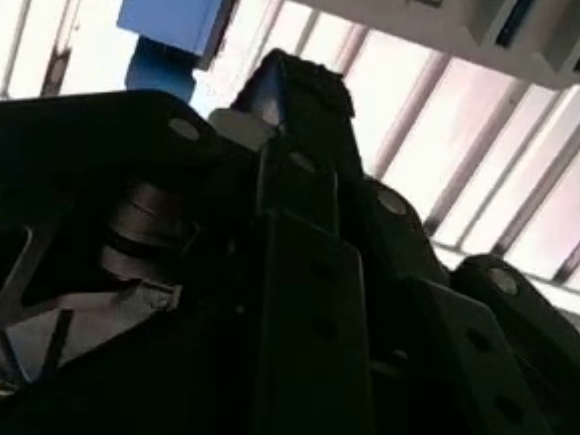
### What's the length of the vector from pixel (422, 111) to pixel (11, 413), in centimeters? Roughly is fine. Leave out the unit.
33

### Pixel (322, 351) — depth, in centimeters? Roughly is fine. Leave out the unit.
8

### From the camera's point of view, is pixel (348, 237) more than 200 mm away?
Nope

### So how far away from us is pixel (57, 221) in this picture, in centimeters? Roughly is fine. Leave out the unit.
10

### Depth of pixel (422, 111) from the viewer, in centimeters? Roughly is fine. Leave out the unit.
38

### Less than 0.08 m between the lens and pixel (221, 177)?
Nope

